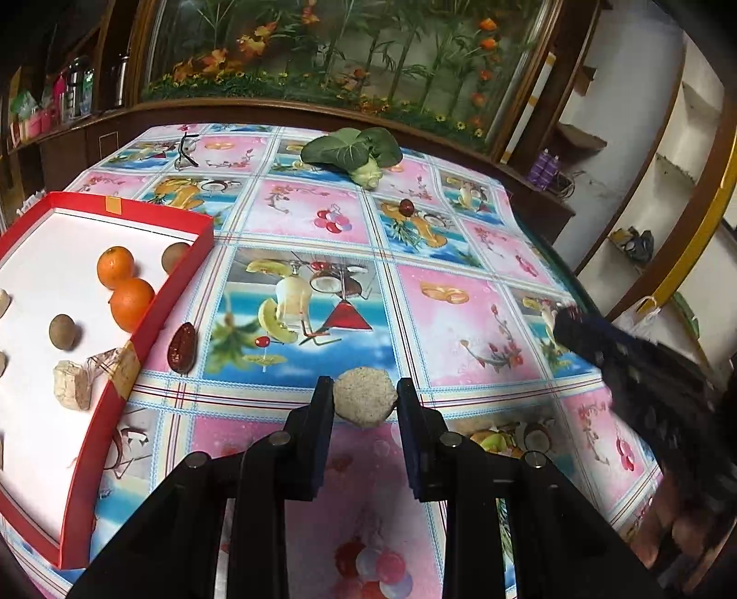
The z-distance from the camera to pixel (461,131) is 1074 millimeters.
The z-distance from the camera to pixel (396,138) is 1029 millimeters.
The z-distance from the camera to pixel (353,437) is 141 millimeters.
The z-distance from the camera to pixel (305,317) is 186 millimeters.
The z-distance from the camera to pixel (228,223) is 231 millimeters.
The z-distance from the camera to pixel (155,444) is 102 millimeters.
